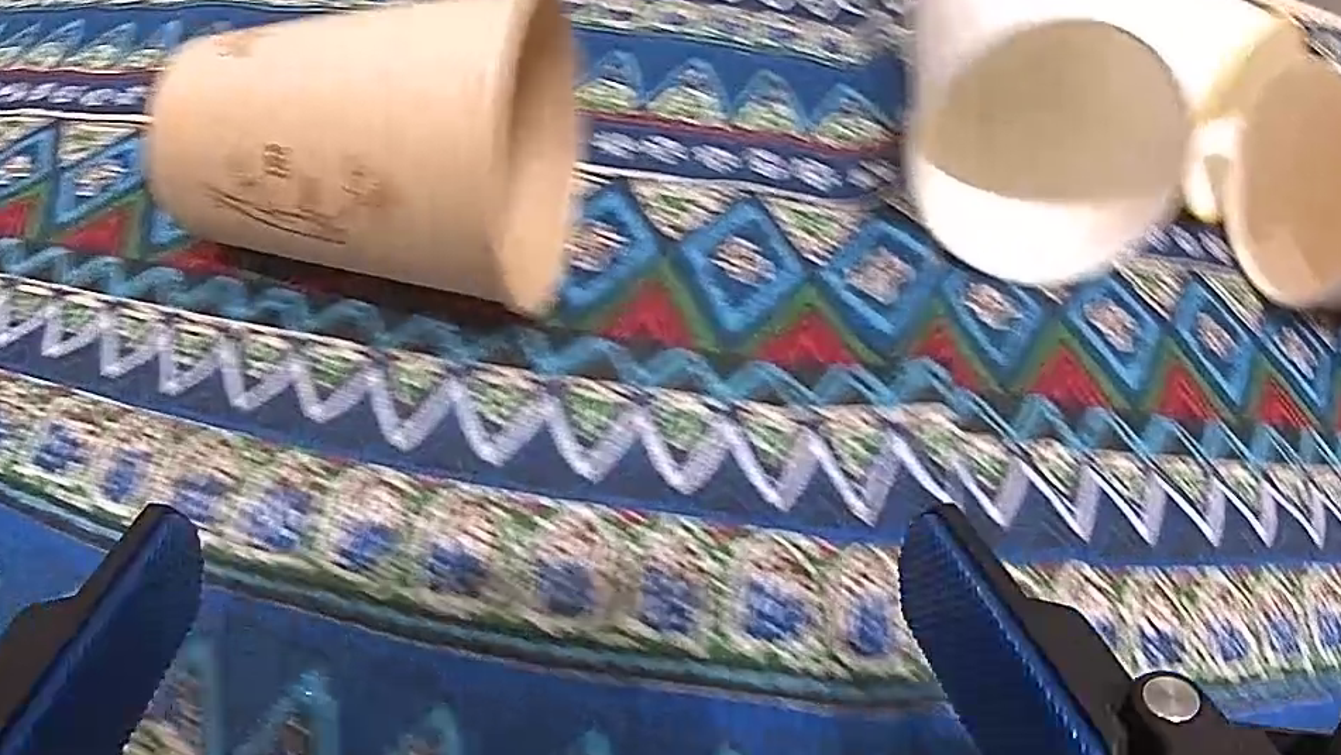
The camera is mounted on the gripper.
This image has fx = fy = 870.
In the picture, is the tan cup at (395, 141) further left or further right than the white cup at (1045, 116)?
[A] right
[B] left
B
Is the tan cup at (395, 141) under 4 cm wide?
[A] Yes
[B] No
B
